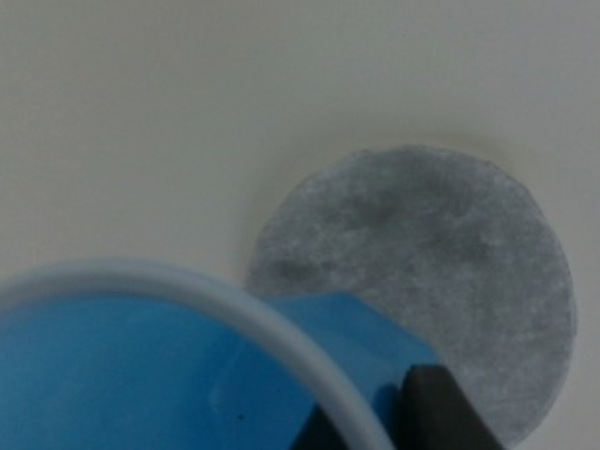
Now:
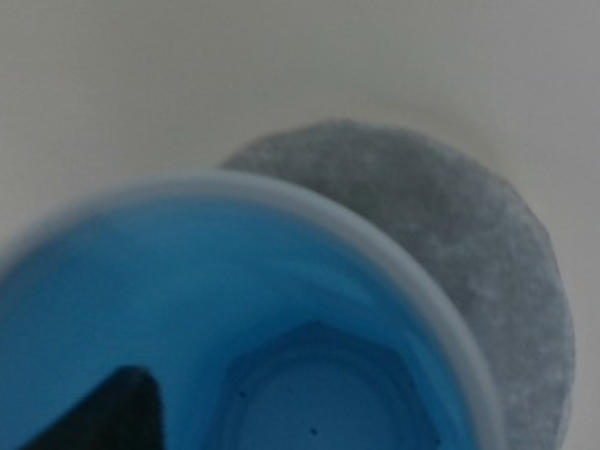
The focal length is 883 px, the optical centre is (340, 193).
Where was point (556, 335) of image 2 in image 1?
[566, 259]
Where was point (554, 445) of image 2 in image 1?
[566, 341]
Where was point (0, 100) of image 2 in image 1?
[135, 95]
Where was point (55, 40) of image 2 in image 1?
[174, 47]
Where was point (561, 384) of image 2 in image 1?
[571, 295]
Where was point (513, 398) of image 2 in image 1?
[534, 307]
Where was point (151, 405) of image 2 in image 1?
on the gripper
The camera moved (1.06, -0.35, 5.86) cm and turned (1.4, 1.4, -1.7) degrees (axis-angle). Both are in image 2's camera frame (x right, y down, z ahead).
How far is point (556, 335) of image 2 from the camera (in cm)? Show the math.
In image 1: (566, 259)
Lens distortion: small
Without the rotation = (566, 259) rotated by (-1.4, -1.4, 1.7) degrees = (541, 287)
Shift in y = 287 - 335 = -48 px
Pixels from centre = 287 - 193 = 94 px
Depth = (focal length × move down - pixels from centre × move ahead) / shift = (883 × (-0.35) - 94 × 5.86) / (-48) = (-309.05 - 550.84) / (-48) = -859.89 / (-48) = 17.9 cm
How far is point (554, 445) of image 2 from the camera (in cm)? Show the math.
In image 1: (566, 341)
Lens distortion: small
Without the rotation = (566, 341) rotated by (-1.4, -1.4, 1.7) degrees = (539, 369)
Shift in y = 369 - 445 = -76 px
Pixels from centre = 369 - 193 = 176 px
Depth = (focal length × move down - pixels from centre × move ahead) / shift = (883 × (-0.35) - 176 × 5.86) / (-76) = (-309.05 - 1031.36) / (-76) = -1340.41 / (-76) = 17.6 cm
